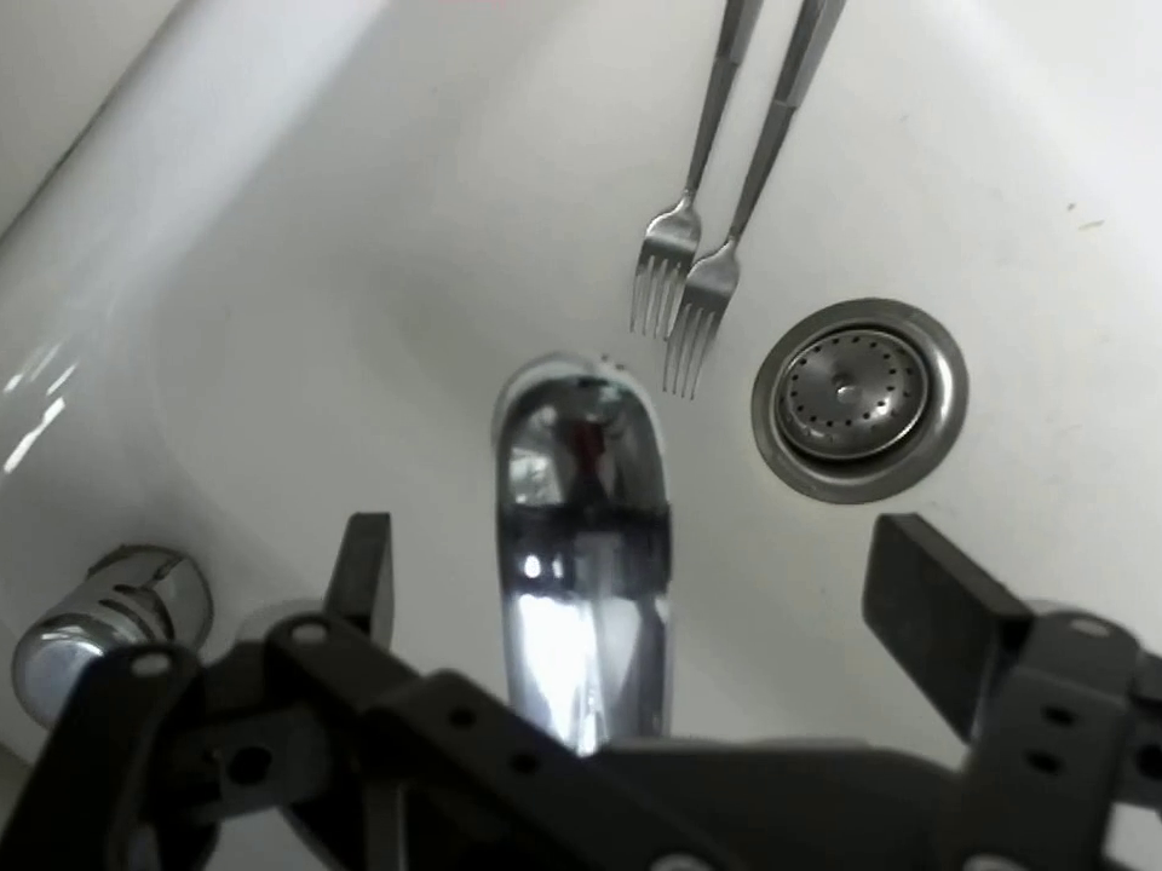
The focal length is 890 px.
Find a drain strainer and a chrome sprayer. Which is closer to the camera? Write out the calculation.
Drain strainer: at (857, 399), depth ~ 48.5 cm
Chrome sprayer: at (113, 623), depth ~ 26.0 cm
Compare the depths: 26.0 < 48.5
Answer: chrome sprayer
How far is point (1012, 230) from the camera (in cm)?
45.1
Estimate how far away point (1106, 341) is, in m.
0.462
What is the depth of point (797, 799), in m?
0.089
